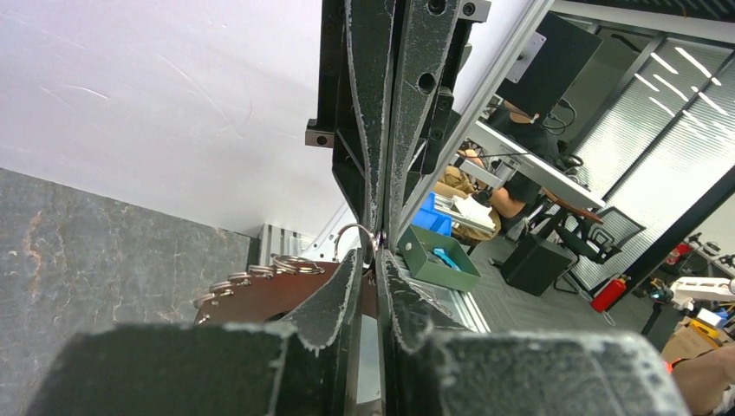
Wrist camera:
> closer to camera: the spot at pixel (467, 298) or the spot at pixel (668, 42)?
The spot at pixel (467, 298) is closest.
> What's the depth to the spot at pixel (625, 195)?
The depth is 406 cm.
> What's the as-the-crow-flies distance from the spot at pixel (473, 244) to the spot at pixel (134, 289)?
They're about 138 cm apart.
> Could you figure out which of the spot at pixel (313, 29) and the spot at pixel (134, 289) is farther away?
The spot at pixel (313, 29), I'd say.
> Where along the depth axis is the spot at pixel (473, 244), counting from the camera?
I'd say 168 cm.
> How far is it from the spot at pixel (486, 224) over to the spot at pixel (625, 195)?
343 cm
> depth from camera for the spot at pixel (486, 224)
About 152 cm.
